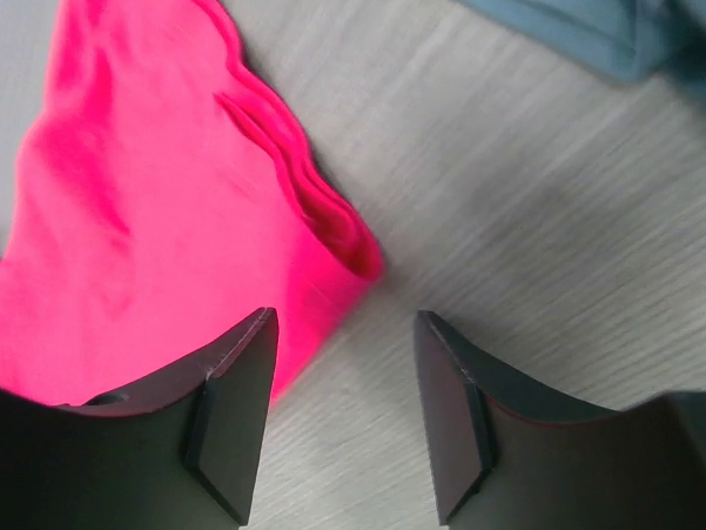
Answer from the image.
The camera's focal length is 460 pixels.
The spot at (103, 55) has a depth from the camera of 23.9 cm.
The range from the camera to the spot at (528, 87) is 12.5 cm.
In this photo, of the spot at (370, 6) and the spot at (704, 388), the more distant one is the spot at (370, 6).
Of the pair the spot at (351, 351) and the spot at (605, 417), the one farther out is the spot at (351, 351).
